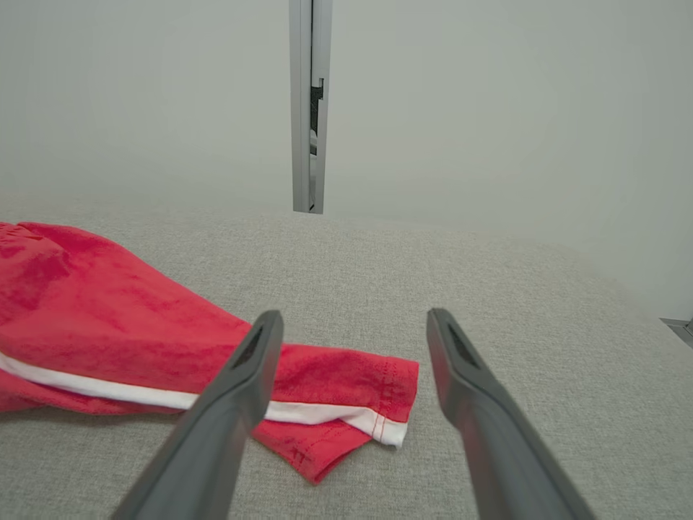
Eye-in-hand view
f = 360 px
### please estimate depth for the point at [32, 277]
The point at [32, 277] lies at roughly 0.209 meters from the camera.

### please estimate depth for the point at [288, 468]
The point at [288, 468] lies at roughly 0.176 meters from the camera.

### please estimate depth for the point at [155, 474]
The point at [155, 474] lies at roughly 0.057 meters from the camera.

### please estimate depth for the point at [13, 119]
The point at [13, 119] lies at roughly 0.564 meters from the camera.

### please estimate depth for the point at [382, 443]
The point at [382, 443] lies at roughly 0.191 meters from the camera.

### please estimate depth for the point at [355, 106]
The point at [355, 106] lies at roughly 0.546 meters from the camera.

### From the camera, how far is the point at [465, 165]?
Judging by eye, the point at [465, 165] is 0.578 meters from the camera.

